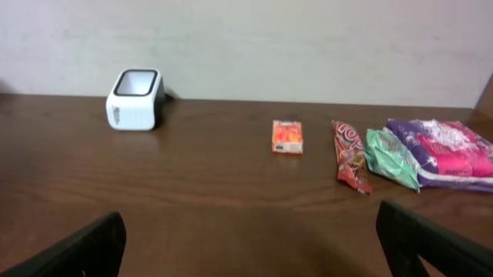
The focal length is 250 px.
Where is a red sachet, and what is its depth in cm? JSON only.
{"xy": [351, 161], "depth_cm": 37.4}
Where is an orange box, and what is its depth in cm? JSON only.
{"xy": [286, 129], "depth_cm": 44.2}
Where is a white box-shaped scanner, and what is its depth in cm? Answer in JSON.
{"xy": [135, 96], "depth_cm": 45.5}
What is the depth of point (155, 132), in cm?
47.6
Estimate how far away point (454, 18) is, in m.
0.508
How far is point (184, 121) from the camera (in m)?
0.516
